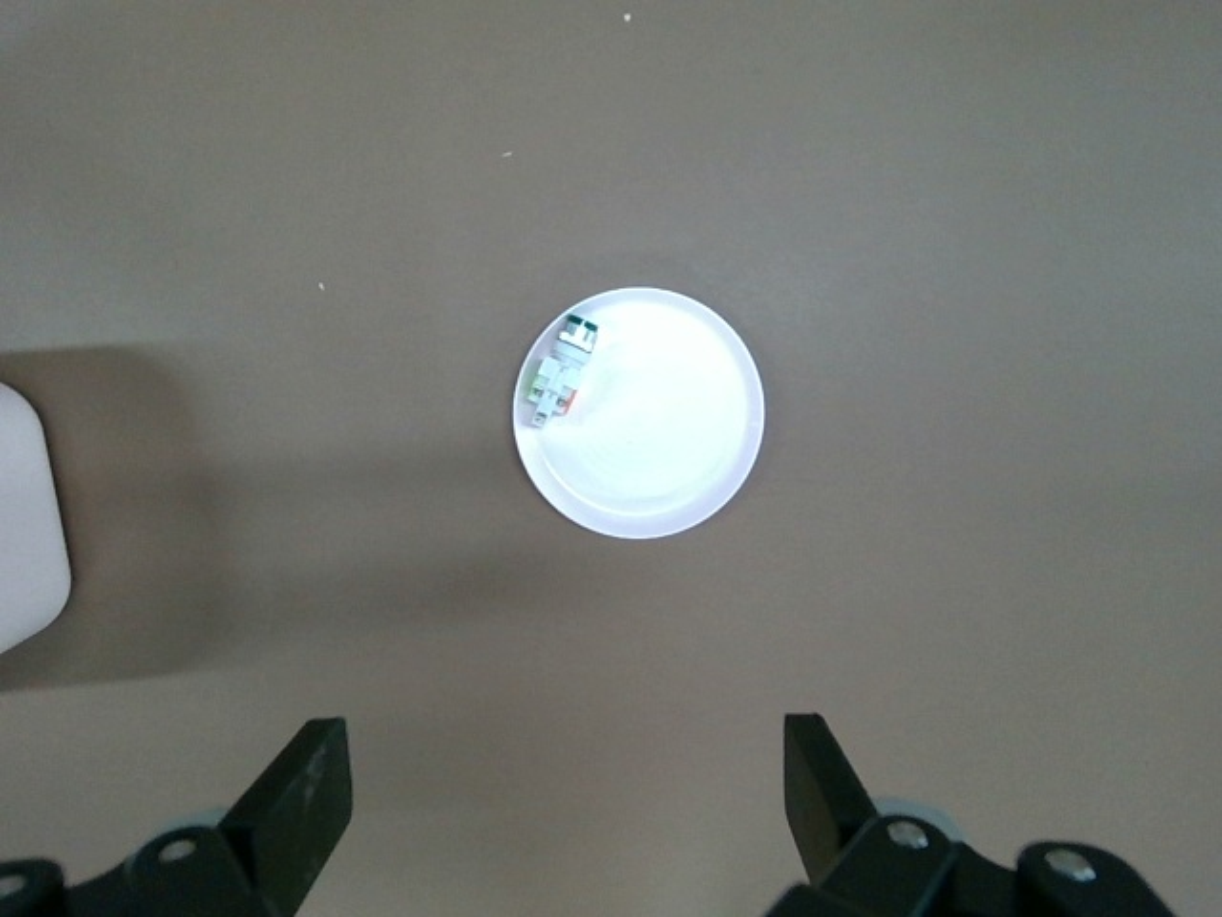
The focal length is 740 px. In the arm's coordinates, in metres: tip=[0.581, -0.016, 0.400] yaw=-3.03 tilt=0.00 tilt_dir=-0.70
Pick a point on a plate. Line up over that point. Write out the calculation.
Plate: pixel (652, 449)
Where the gripper would land: (597, 480)
Gap right in the image ≈ 0.043 m
Gap up in the image ≈ 0.022 m
Image right, in the arm's axes = (cos(yaw), sin(yaw)) = (cos(-3.03), sin(-3.03)) = (-0.994, -0.111)
Image up, in the arm's axes = (-sin(yaw), cos(yaw)) = (0.111, -0.994)
Move = gap right × image right + gap up × image up = 0.043 × (-0.994, -0.111) + 0.022 × (0.111, -0.994) = (-0.040, -0.027) m
New position = tip + move = (0.581, -0.016) + (-0.040, -0.027) = (0.541, -0.043) m
Length of the move = √((-0.040)² + (-0.027)²) = 0.048 m
Already lined up (within 0.02 m)? 0.048 ≥ 0.02, so no
